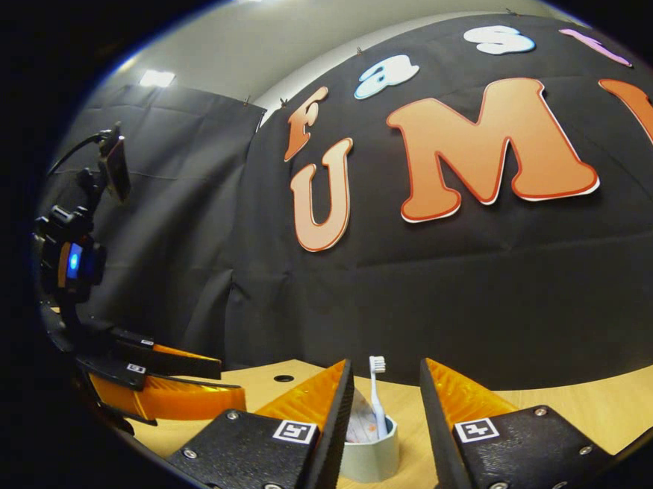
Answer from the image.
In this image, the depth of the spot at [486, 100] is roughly 28 cm.
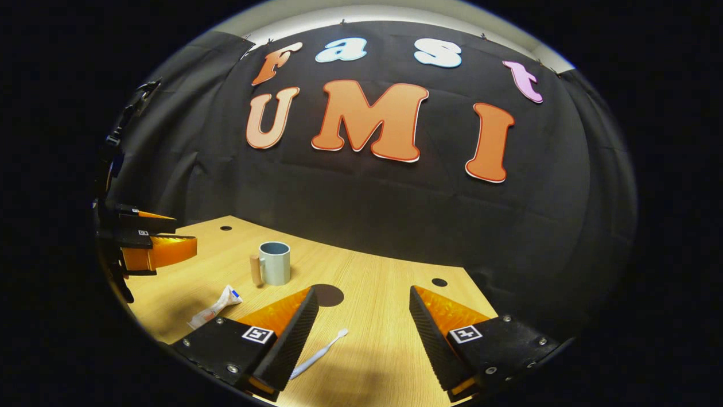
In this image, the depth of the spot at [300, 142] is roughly 59 cm.
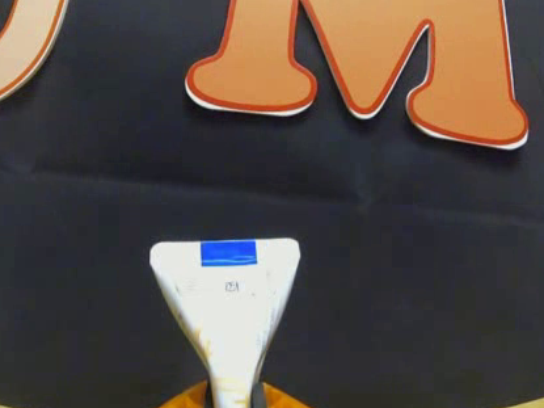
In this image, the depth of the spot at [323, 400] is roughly 43 cm.
